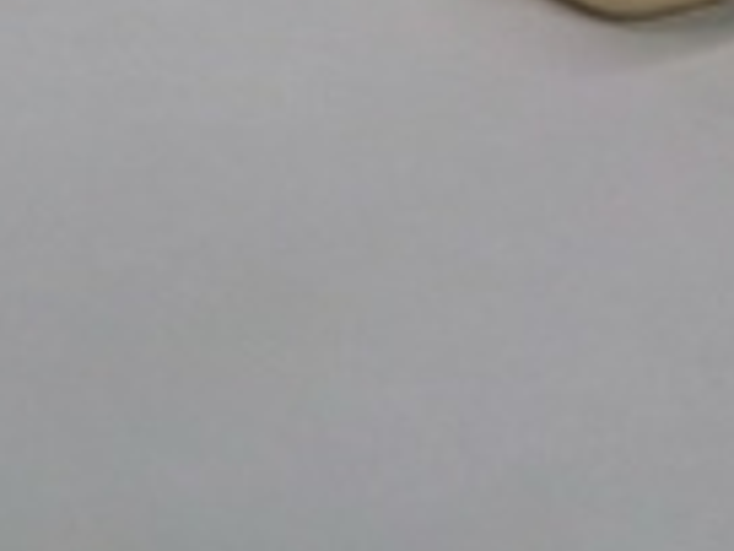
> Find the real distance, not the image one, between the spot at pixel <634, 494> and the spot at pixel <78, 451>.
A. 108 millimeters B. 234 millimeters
A
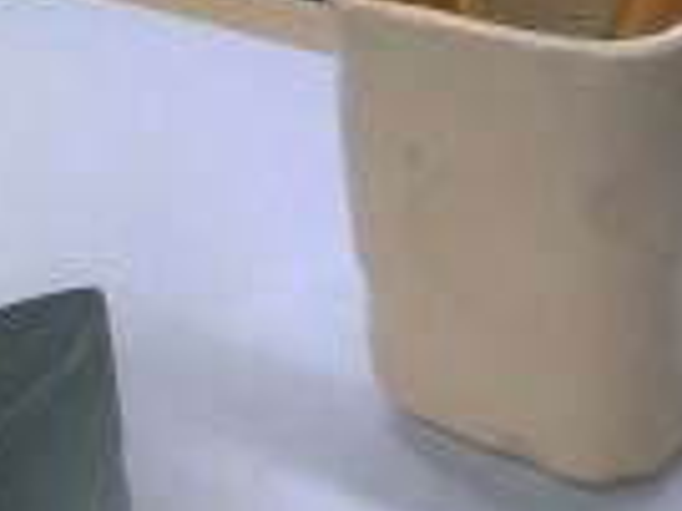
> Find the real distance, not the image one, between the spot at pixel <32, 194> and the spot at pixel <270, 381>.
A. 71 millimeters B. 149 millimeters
B
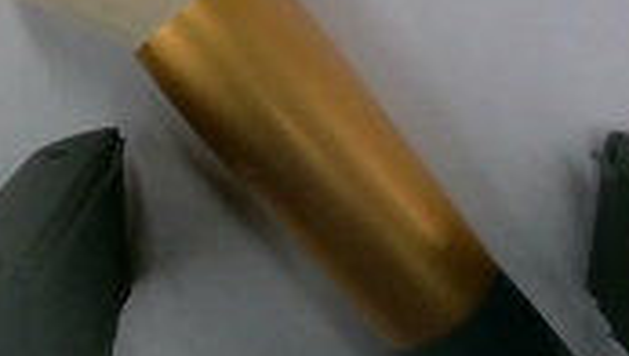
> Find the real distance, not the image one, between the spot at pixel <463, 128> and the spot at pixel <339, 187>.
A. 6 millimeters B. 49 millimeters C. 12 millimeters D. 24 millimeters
D
